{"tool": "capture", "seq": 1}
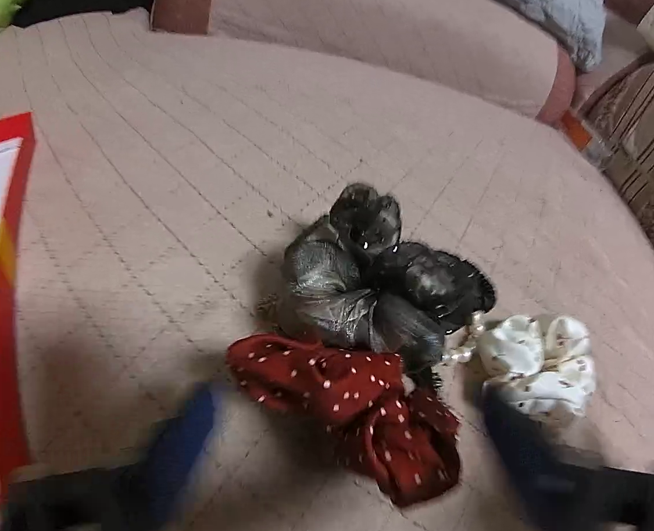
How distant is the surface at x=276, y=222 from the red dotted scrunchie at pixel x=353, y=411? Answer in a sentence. It comes to 0.151 meters.
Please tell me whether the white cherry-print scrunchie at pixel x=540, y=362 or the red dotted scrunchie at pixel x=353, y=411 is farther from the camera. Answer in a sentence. It's the white cherry-print scrunchie.
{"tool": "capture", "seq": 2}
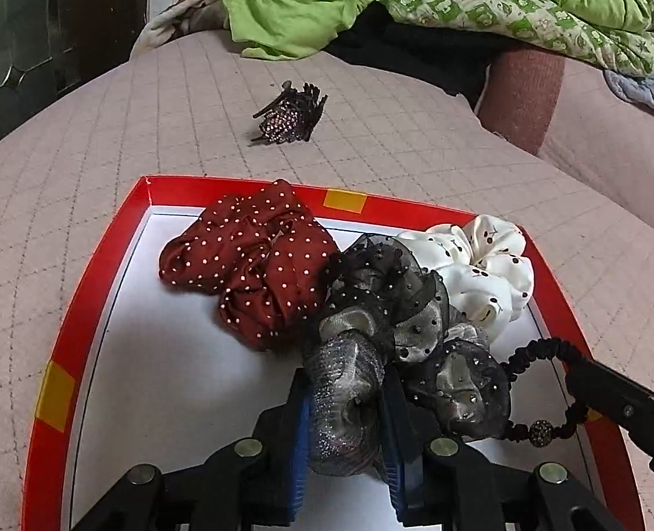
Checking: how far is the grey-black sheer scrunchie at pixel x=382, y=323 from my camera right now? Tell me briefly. Close to 0.113 meters.
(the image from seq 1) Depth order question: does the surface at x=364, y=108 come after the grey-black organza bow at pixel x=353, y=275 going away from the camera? Yes.
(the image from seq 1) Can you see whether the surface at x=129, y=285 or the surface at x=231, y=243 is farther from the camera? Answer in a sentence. The more distant is the surface at x=231, y=243.
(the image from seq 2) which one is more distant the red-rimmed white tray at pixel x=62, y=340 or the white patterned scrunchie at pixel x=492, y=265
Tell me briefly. Farther: the white patterned scrunchie
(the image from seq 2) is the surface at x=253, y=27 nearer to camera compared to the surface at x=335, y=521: No.
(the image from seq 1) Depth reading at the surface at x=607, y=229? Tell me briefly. Approximately 0.395 meters.
